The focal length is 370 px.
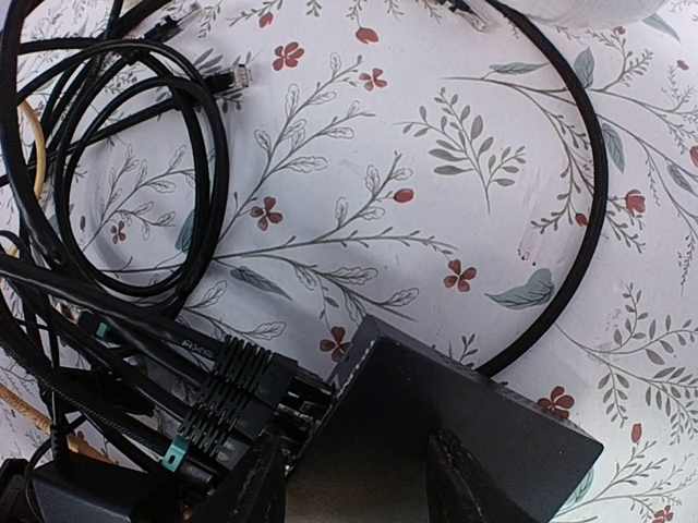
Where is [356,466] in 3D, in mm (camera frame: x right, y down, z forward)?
(1, 57, 91)

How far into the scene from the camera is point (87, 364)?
0.167m

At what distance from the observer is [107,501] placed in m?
0.076

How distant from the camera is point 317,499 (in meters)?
0.091

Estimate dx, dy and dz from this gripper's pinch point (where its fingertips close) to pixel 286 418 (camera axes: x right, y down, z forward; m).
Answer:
(-0.019, -0.008, 0.003)

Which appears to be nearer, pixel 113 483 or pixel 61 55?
pixel 113 483

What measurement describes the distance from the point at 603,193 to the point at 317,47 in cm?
14.4

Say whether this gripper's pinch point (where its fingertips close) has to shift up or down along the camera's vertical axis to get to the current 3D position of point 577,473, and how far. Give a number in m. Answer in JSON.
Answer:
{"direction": "down", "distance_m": 0.019}

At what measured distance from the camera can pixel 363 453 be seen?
91 millimetres

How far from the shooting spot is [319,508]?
9.1 centimetres

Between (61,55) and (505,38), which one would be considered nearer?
(505,38)

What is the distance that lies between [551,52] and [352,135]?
0.100 metres

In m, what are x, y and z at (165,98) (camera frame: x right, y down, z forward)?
(-0.100, -0.087, 0.171)

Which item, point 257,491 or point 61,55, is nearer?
point 257,491

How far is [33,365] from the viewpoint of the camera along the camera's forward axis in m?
0.081

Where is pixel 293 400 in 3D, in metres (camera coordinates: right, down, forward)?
(-0.016, 0.039, 0.096)

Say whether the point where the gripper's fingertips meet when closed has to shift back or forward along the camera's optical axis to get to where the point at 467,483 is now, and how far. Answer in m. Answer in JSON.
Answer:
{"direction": "back", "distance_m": 0.027}

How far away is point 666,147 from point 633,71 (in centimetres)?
4.2

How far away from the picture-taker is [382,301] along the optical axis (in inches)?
5.67

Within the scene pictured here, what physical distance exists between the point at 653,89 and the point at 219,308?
23.5cm

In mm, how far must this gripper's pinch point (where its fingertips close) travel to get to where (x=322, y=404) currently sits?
16

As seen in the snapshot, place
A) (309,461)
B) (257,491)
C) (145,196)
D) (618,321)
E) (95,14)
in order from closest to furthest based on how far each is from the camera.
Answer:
(257,491), (309,461), (618,321), (145,196), (95,14)

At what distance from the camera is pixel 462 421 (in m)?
0.093

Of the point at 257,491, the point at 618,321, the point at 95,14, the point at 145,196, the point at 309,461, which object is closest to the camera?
the point at 257,491

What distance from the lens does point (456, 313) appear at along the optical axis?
0.139m

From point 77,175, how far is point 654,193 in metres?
0.307

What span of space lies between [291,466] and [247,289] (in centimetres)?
8.2
